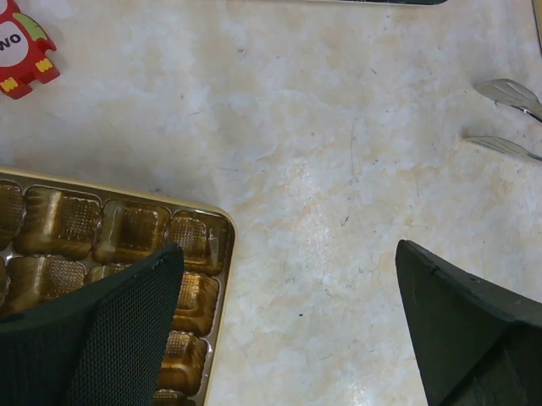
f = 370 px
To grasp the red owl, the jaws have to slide left.
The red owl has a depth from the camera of 23.6 centimeters.
